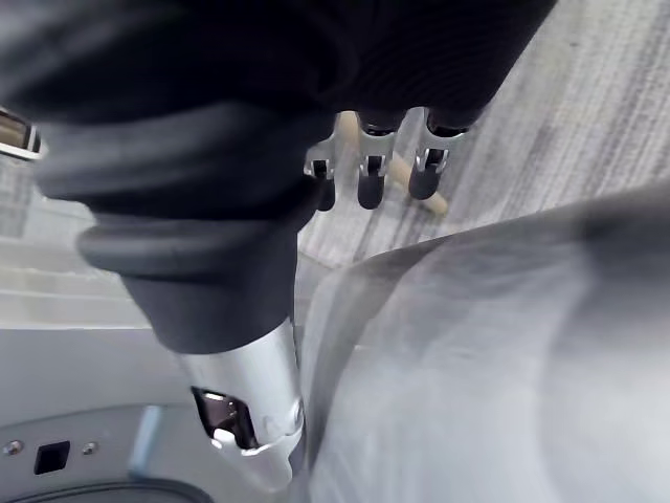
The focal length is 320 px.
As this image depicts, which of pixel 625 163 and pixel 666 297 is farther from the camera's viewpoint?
pixel 625 163

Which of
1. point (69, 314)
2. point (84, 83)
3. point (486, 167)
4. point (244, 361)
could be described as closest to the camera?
point (84, 83)

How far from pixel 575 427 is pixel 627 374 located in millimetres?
18

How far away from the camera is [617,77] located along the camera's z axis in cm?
38.2

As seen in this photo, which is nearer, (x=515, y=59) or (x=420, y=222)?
(x=515, y=59)

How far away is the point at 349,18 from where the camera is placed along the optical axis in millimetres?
45

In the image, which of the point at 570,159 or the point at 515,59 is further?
the point at 570,159

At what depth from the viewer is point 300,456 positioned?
0.229ft

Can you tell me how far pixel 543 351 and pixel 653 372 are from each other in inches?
0.91

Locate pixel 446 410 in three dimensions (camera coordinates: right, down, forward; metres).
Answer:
(0.040, 0.049, 0.105)

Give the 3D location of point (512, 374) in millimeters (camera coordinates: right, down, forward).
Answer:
(55, 33, 94)

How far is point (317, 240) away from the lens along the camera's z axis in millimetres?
664

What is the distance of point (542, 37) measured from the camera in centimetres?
44.0

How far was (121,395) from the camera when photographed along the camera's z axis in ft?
0.55

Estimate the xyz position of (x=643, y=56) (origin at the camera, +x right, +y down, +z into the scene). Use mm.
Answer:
(381, -248, 367)

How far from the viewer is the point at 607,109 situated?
0.39 meters

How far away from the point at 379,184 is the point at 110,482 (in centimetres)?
23.0

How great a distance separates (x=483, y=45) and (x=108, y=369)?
0.20 m

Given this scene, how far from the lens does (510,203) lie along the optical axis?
0.44 metres

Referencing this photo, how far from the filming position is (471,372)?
103 millimetres

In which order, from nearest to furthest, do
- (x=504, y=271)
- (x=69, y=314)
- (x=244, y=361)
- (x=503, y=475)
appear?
1. (x=244, y=361)
2. (x=503, y=475)
3. (x=504, y=271)
4. (x=69, y=314)

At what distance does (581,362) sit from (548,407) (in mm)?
15

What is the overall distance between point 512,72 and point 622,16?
0.13 meters
